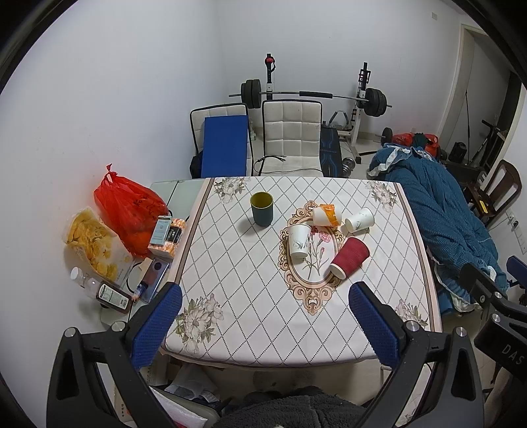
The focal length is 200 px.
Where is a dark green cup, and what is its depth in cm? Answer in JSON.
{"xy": [262, 209], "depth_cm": 59.7}
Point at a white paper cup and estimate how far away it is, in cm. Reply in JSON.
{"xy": [299, 241], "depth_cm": 56.9}
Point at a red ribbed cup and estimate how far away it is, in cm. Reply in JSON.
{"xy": [349, 257], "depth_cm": 51.4}
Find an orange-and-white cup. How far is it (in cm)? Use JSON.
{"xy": [326, 215], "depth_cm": 61.1}
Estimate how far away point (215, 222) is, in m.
0.70
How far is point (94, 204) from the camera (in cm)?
50.0
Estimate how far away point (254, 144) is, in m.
2.27
